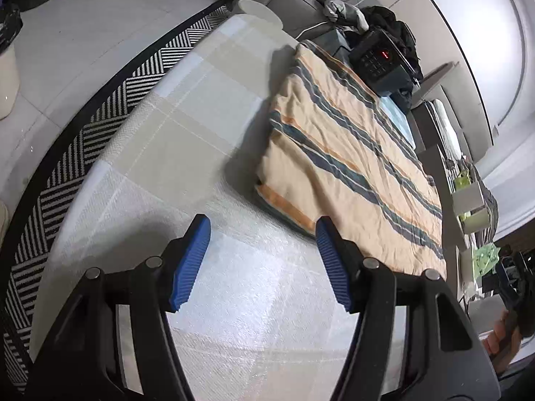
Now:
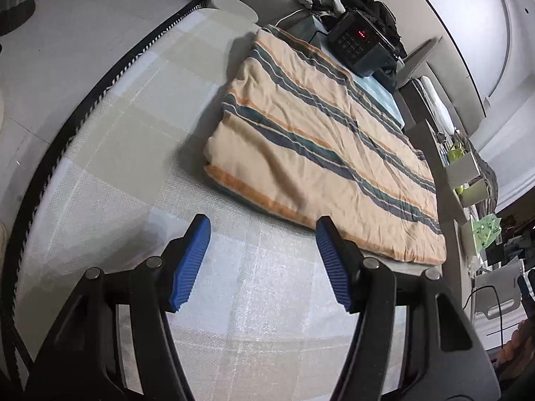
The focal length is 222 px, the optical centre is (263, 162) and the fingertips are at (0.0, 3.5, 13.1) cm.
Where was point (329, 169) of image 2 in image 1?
[359, 193]
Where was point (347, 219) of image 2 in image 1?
[371, 241]
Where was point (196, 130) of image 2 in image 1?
[242, 144]
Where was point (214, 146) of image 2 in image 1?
[268, 166]
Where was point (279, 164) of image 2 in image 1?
[322, 187]
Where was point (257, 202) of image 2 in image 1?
[299, 222]
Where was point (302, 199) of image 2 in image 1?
[338, 222]
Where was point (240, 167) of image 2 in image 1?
[290, 189]
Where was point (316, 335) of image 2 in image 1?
[334, 347]
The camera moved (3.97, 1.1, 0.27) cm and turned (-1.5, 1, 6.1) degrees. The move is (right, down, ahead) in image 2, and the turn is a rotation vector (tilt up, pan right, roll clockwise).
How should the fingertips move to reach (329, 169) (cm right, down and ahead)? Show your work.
Same point in image 1: (359, 193)
Lens distortion: too large to triangulate
Depth ≈ 26.9 cm
Right of the camera ≈ 8.3 cm
Down from the camera ≈ 0.8 cm
Offset = (right, down, depth) − fingertips = (8.3, 0.8, 26.9) − (0.0, 3.5, 13.1) = (8.3, -2.7, 13.8) cm
Would closing now pinch that exact spot? no
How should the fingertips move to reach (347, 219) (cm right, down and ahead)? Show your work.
Same point in image 1: (371, 241)
Lens distortion: too large to triangulate
Depth ≈ 24.4 cm
Right of the camera ≈ 10.0 cm
Down from the camera ≈ 6.7 cm
Offset = (right, down, depth) − fingertips = (10.0, 6.7, 24.4) − (0.0, 3.5, 13.1) = (10.0, 3.2, 11.3) cm
Would closing now pinch that exact spot? no
